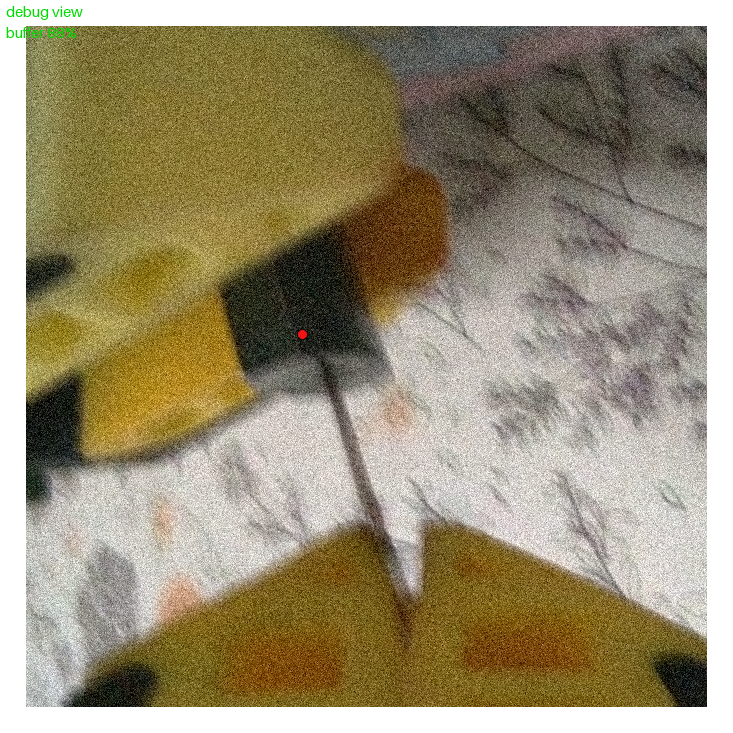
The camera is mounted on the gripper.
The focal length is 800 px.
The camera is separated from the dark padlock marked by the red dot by nine centimetres.
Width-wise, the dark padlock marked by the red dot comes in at two centimetres.
